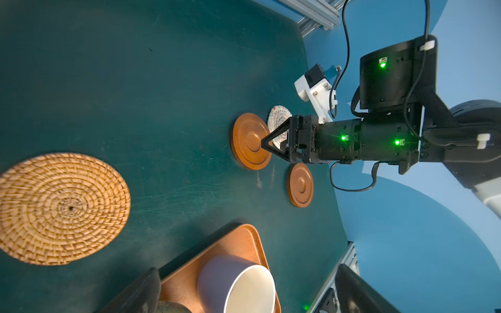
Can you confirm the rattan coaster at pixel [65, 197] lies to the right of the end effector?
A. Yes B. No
B.
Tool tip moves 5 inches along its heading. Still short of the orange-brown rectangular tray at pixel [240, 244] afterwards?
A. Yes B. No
A.
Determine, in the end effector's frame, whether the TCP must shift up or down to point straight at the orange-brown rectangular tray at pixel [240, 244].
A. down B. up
A.
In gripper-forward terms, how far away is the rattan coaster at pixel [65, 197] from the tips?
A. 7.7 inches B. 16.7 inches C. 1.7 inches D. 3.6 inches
D.
